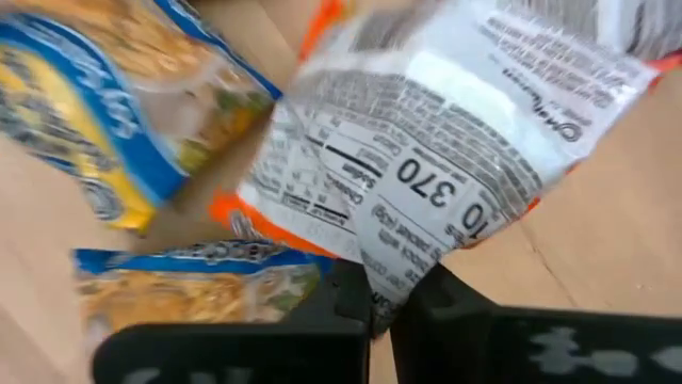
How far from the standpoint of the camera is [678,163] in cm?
17.3

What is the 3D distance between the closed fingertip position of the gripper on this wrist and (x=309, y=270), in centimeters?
6.3

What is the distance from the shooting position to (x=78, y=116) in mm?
138

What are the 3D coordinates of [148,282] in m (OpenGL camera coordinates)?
(-0.090, -0.042, -0.162)

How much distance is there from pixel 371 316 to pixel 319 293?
0.036 ft

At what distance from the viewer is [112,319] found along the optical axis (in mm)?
161

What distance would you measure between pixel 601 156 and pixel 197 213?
0.707 ft

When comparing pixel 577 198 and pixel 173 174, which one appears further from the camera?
pixel 577 198

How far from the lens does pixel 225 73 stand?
15.2 cm

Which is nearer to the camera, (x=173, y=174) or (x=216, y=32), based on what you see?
(x=173, y=174)

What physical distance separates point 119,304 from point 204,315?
0.041m

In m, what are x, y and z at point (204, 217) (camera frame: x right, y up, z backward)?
(-0.075, -0.013, -0.191)

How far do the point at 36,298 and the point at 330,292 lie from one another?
0.773 ft

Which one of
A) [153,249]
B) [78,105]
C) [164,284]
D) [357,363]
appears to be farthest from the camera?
[153,249]

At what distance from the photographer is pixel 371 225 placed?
8.0 cm

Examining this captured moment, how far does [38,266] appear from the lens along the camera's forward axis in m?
0.204

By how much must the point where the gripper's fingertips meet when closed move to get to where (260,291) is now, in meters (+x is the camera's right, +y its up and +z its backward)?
(-0.047, -0.027, -0.052)

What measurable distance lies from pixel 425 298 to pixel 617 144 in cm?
17.1

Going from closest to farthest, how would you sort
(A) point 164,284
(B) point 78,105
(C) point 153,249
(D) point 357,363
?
(D) point 357,363
(B) point 78,105
(A) point 164,284
(C) point 153,249

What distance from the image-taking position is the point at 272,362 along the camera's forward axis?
0.035 meters

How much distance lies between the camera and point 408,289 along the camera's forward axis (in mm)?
72

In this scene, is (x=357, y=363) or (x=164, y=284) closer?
(x=357, y=363)

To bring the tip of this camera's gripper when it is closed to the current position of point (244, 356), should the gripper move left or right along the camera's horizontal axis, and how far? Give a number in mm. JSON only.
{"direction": "left", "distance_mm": 20}

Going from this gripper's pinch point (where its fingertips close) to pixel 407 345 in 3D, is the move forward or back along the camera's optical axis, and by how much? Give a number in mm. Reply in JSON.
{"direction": "back", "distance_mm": 35}

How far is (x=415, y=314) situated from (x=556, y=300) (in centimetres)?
16.5

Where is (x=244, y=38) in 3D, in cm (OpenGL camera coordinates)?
(-4.8, 7.8, -17.4)

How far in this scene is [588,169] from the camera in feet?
0.579
